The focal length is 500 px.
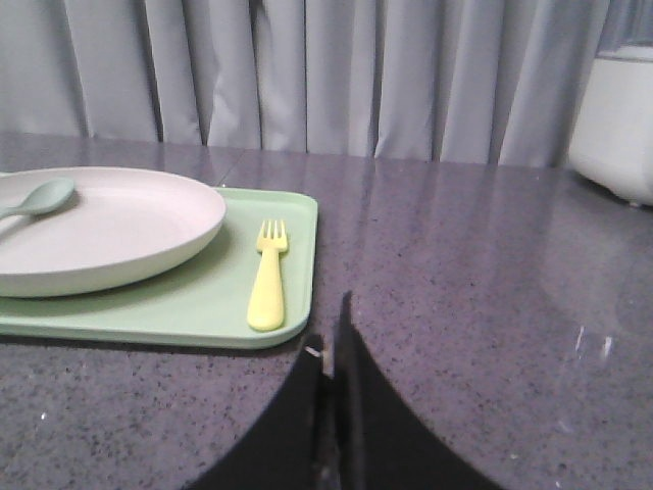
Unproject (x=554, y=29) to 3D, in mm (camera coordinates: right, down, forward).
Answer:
(308, -272, 675)

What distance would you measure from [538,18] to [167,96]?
0.518m

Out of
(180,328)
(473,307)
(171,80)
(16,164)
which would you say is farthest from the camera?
(171,80)

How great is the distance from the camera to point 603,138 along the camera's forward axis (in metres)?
0.591

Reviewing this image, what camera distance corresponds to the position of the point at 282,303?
12.47 inches

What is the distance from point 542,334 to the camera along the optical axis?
0.317 metres

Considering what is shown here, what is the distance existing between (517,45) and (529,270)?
0.414m

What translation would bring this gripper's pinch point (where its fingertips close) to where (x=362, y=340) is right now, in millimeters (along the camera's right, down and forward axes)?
(6, -9, -8)

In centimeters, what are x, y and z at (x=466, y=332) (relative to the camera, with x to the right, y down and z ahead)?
(8.9, 6.2, 31.4)

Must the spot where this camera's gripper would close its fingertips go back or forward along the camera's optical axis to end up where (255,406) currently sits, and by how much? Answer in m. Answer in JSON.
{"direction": "forward", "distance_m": 0.124}

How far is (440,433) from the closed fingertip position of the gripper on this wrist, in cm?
14.0

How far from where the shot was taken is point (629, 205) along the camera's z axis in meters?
0.595

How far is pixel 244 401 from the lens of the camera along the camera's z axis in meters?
0.244

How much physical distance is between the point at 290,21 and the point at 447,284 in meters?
0.477

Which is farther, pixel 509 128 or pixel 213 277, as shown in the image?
pixel 509 128

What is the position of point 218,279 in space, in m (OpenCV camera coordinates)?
(-0.074, 0.033, 0.355)

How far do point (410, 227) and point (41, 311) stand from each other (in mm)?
316

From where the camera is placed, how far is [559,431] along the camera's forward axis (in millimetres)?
238

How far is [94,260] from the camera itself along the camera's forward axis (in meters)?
0.367

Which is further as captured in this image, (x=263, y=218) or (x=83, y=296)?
(x=263, y=218)

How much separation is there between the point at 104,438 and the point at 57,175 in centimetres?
32.8

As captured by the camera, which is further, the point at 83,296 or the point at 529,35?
the point at 529,35

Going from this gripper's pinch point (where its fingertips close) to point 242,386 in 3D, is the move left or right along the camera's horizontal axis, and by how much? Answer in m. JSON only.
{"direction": "left", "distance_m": 0.044}

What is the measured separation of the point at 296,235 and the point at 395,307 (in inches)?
5.36

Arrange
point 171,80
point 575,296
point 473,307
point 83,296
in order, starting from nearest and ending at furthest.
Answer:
point 83,296
point 473,307
point 575,296
point 171,80

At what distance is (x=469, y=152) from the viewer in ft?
2.441

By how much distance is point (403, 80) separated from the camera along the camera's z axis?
0.702 metres
